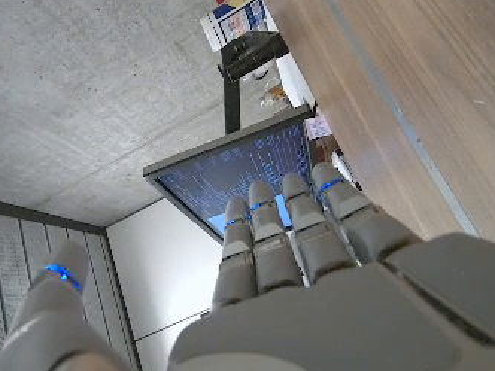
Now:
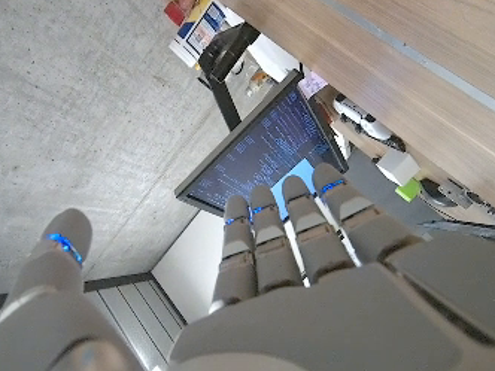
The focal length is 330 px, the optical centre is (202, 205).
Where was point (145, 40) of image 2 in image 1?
[179, 2]
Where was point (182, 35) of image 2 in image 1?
[217, 15]
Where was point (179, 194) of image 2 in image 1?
[148, 174]
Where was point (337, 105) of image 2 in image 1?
[335, 157]
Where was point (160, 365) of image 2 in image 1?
hidden
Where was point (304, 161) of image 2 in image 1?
hidden
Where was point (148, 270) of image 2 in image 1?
[103, 226]
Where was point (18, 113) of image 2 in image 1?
[19, 13]
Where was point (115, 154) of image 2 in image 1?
[109, 101]
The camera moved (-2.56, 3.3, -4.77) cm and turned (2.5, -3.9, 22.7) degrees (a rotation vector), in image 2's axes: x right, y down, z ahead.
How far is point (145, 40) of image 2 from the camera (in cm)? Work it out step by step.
In image 1: (179, 2)
Lens distortion: small, but non-square pixels can throw off triangulation
Depth by eye ~ 127.0 cm
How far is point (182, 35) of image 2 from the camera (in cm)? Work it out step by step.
In image 1: (217, 15)
Lens distortion: small, but non-square pixels can throw off triangulation
Depth by eye ~ 112.3 cm
